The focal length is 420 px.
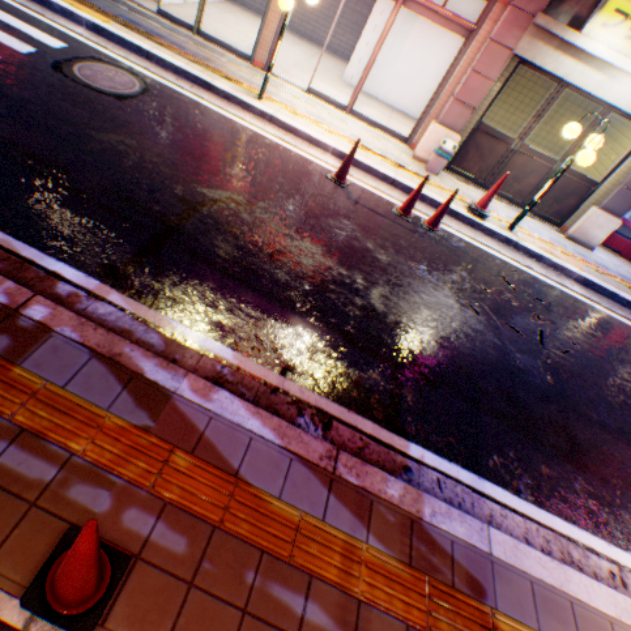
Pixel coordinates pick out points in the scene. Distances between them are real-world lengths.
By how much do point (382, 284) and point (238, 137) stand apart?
3.78 metres

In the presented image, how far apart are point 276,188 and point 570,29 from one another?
21.1ft

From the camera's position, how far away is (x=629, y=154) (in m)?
8.82

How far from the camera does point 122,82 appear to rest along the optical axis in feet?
22.1

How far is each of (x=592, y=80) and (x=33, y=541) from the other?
10.5 metres

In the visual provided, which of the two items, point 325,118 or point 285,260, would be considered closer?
point 285,260

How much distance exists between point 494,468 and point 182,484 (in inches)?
124

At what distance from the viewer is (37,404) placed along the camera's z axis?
8.97 feet

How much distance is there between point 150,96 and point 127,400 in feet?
19.9

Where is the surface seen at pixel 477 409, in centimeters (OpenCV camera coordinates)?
(180, 103, 494)

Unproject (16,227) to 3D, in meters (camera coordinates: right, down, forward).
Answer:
(-2.93, -0.86, 3.84)

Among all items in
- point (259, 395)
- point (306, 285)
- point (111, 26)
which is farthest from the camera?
point (111, 26)

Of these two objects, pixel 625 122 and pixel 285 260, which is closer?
pixel 285 260

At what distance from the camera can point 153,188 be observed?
16.9 ft

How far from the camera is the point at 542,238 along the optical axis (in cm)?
928

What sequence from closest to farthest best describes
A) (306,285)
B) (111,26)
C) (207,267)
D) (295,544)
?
(295,544)
(207,267)
(306,285)
(111,26)

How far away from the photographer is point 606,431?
18.7 ft

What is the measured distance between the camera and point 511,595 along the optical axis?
3371 mm

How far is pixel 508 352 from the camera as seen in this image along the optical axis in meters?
6.03

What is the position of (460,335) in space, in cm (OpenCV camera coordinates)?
(193, 23, 582)

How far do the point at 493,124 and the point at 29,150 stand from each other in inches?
445

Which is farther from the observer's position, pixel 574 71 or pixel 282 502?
pixel 574 71

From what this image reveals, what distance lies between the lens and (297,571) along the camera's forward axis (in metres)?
2.81
